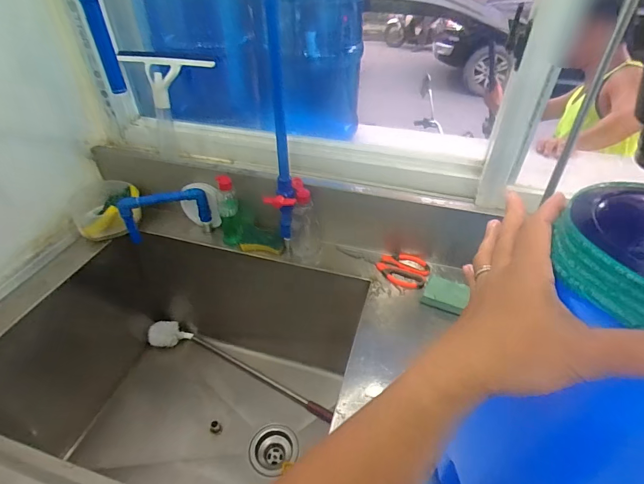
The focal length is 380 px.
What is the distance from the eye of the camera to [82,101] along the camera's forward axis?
2.755 ft

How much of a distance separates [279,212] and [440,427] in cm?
61.6

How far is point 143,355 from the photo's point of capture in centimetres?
101.3

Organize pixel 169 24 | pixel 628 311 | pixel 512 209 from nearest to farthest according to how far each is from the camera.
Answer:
pixel 628 311, pixel 512 209, pixel 169 24

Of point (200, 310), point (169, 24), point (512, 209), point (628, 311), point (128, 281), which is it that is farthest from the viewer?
point (200, 310)

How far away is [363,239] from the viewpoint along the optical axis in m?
0.837

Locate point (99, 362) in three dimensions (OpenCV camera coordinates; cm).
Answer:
(-56.9, 30.7, 97.0)

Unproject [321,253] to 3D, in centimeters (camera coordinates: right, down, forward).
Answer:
(-0.2, 2.5, 84.6)

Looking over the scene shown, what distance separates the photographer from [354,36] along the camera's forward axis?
2.838ft

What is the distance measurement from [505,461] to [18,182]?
36.30 inches

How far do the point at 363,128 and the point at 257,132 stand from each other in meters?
0.293

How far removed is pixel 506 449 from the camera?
14.96 inches

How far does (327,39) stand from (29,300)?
0.811 metres

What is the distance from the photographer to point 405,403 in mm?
236

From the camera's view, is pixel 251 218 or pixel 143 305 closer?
pixel 251 218

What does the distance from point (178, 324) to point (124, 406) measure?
0.774 feet

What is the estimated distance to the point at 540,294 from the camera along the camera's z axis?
224 millimetres

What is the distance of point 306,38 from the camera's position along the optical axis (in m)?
0.888

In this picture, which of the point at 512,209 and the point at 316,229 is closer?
the point at 512,209

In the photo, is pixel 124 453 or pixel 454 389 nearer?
pixel 454 389

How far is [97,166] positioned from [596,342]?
1.003m

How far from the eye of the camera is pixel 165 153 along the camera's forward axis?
896mm

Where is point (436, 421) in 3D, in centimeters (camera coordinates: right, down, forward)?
(7.0, 11.0, 23.2)
